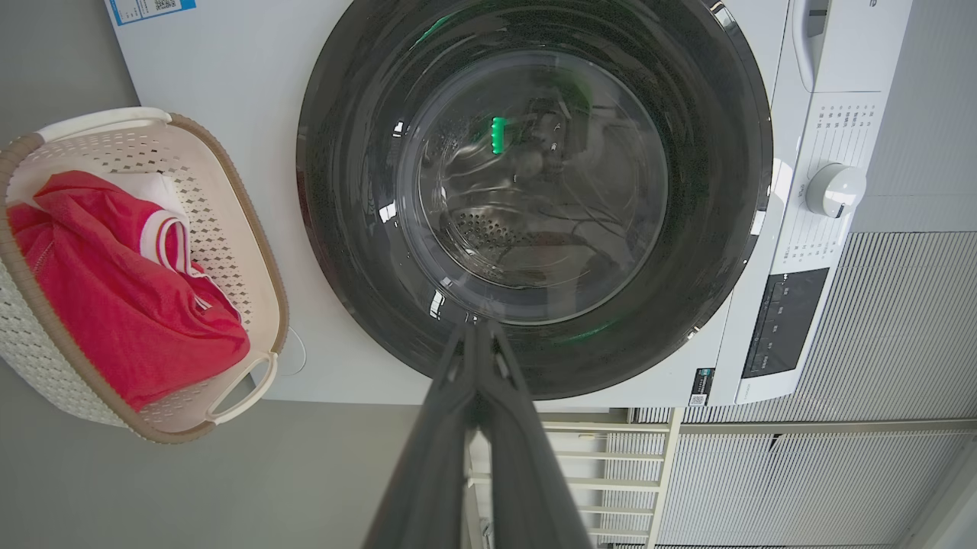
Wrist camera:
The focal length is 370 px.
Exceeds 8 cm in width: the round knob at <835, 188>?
no
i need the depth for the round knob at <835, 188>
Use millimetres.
341 mm or so.
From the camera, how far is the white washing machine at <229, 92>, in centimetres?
Somewhere near 37.8 cm.
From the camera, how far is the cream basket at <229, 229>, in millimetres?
Maybe 422 mm.
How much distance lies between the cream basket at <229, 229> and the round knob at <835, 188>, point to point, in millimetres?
Estimated: 635 mm.
